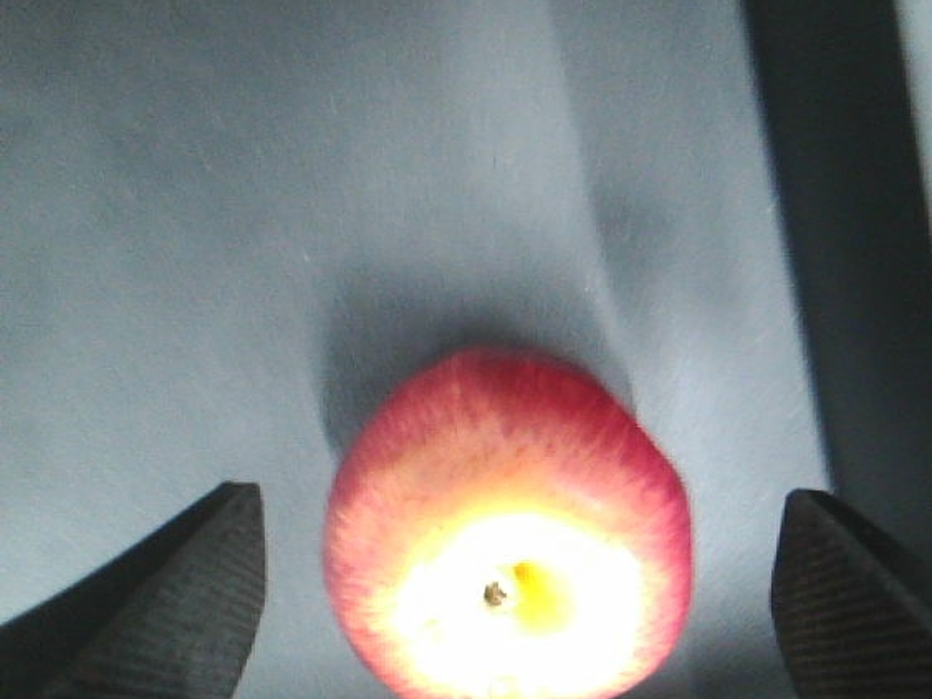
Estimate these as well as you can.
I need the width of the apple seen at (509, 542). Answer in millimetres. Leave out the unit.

65

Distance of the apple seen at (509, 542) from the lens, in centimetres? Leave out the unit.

14.1

